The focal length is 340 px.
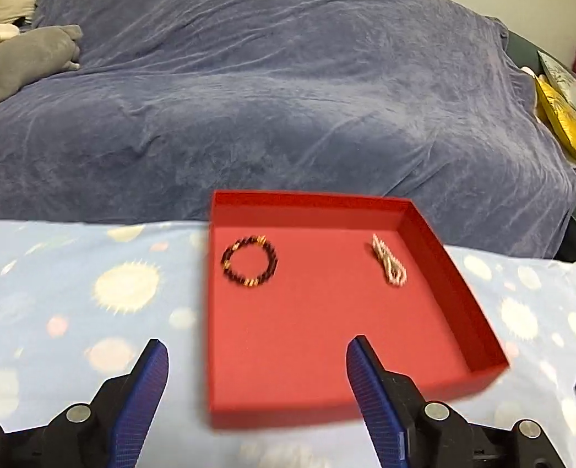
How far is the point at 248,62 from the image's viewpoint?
3.188 ft

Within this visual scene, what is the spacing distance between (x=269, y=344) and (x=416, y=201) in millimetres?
684

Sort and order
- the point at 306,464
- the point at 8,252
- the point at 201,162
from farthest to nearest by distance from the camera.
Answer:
the point at 201,162, the point at 8,252, the point at 306,464

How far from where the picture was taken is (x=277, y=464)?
19.4 centimetres

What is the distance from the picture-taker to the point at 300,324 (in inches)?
11.73

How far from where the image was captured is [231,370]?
0.250 m

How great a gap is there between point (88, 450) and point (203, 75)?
1020mm

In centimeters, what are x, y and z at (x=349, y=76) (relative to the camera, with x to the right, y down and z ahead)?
(20.8, -51.2, 101.8)

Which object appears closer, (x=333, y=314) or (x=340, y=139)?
(x=333, y=314)

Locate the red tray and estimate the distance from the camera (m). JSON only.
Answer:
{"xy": [467, 331], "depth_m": 0.286}

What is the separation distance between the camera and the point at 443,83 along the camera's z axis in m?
1.074

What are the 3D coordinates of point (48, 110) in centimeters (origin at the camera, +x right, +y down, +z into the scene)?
(-58.9, -32.5, 66.1)

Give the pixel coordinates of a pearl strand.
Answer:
[388, 265]

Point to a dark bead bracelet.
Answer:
(249,261)

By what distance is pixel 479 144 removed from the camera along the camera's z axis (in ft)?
2.808

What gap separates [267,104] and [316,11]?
21.22 inches

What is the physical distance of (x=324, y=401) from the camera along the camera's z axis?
191mm

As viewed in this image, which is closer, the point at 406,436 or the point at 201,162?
the point at 406,436

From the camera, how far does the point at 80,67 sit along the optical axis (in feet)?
3.069

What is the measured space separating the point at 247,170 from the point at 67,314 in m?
0.566
